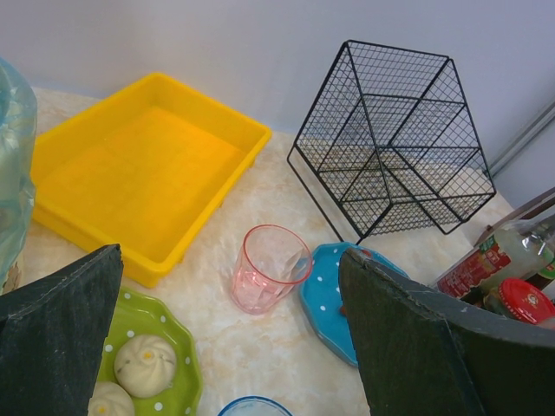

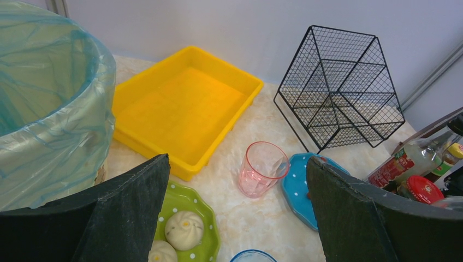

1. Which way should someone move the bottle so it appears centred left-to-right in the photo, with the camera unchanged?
Left
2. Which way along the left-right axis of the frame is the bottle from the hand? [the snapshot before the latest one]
Right
